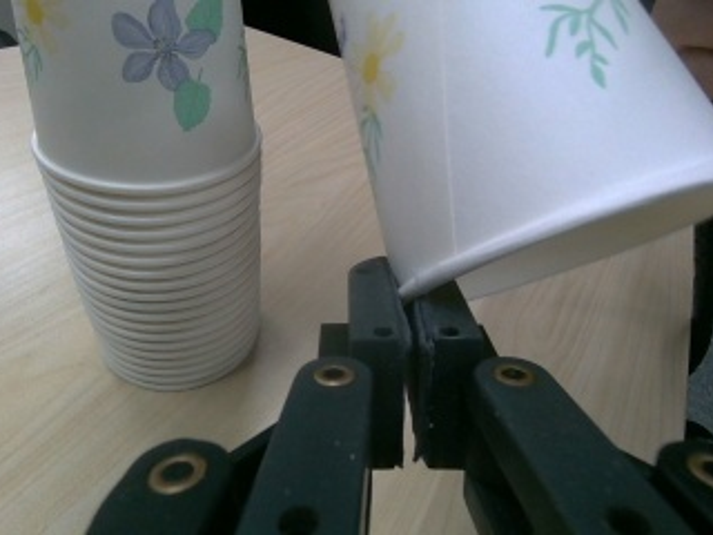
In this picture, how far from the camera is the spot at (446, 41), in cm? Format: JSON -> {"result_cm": 9}
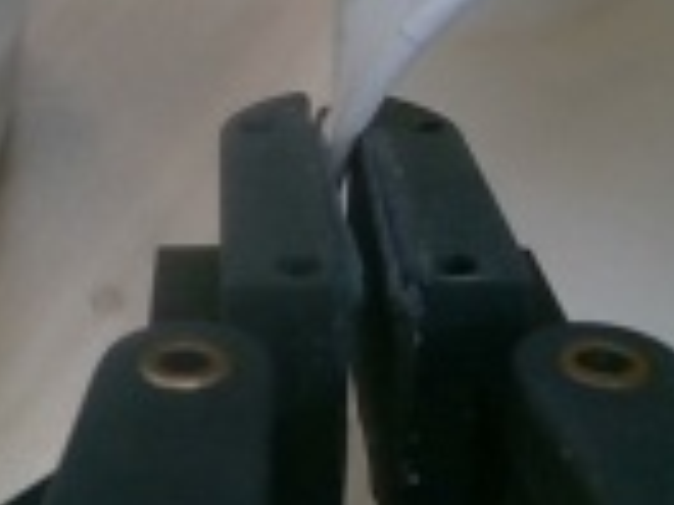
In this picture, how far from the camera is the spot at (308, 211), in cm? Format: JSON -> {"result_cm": 9}
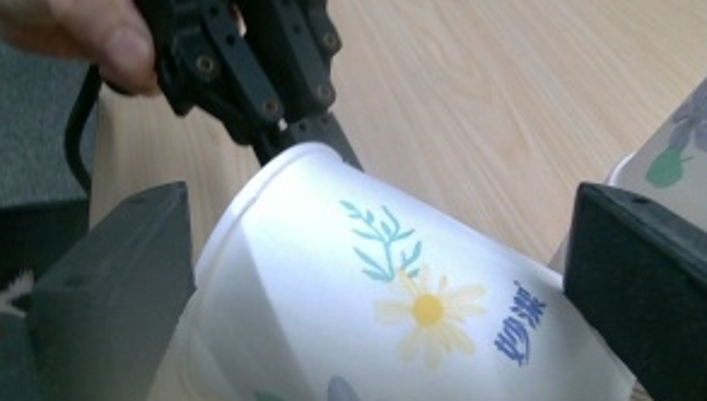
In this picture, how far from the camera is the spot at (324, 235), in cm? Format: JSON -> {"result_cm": 9}
